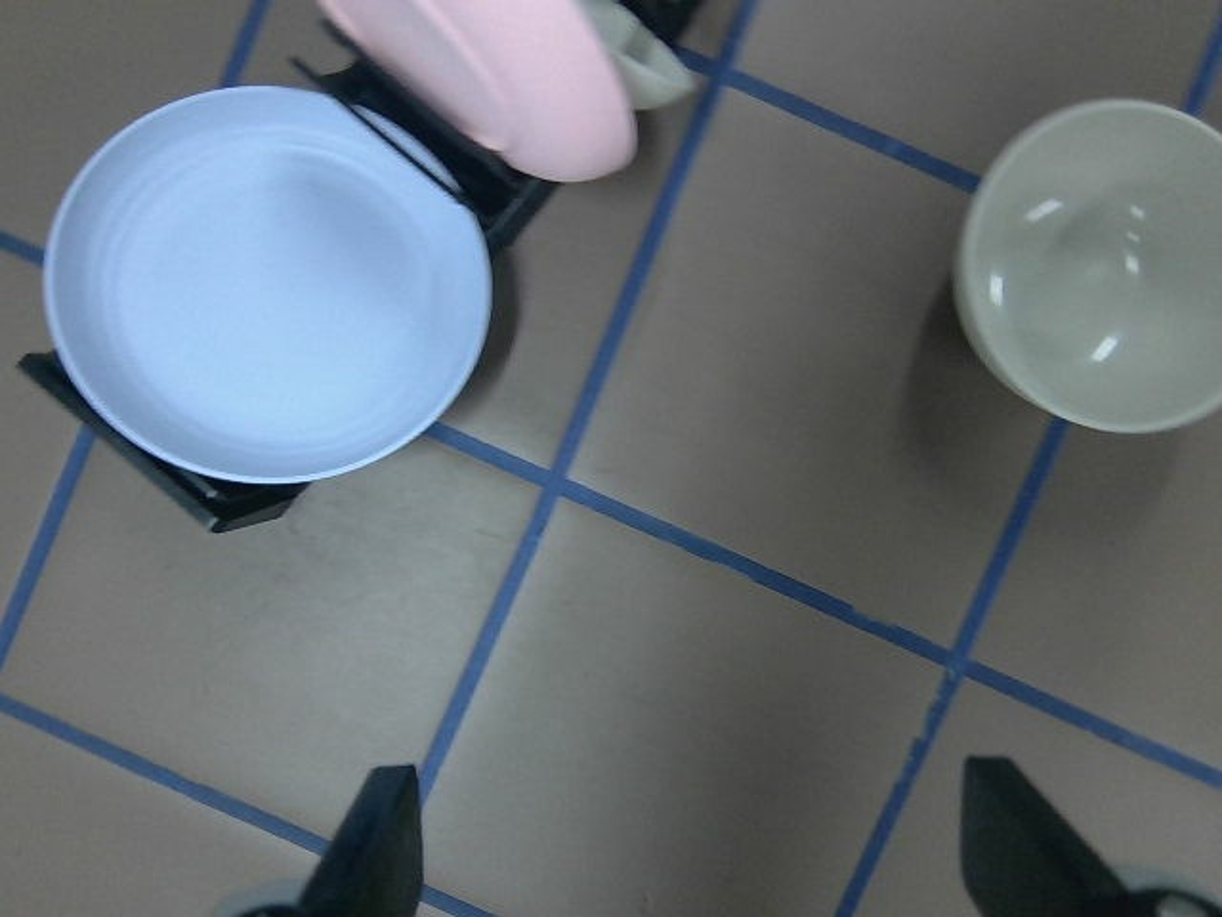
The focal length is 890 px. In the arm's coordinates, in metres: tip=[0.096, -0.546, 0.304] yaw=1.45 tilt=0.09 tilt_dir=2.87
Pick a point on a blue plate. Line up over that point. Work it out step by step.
Blue plate: pixel (266, 287)
Where the gripper would land: (637, 557)
Gap right in the picture ≈ -0.188 m
Gap up in the picture ≈ 0.145 m
Picture right, in the arm's axes = (cos(yaw), sin(yaw)) = (cos(1.45), sin(1.45)) = (0.121, 0.993)
Picture up, in the arm's axes = (-sin(yaw), cos(yaw)) = (-0.993, 0.121)
Move = gap right * picture right + gap up * picture up = -0.188 * (0.121, 0.993) + 0.145 * (-0.993, 0.121) = (-0.167, -0.169) m
Target = tip + move = (0.096, -0.546) + (-0.167, -0.169) = (-0.071, -0.715) m
Distance to move = sqrt((-0.167)^2 + (-0.169)^2) = 0.238 m
Lined up before moving (within 0.02 m)? 0.238 >= 0.02, so no
